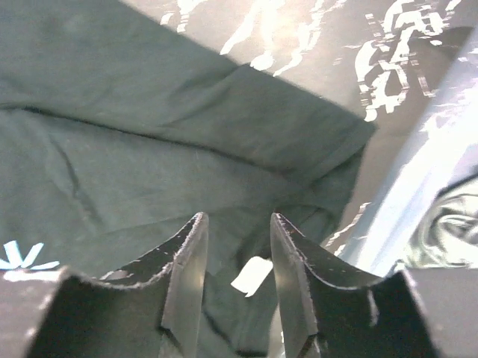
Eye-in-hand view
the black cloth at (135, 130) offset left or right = 8.2 centimetres to the left
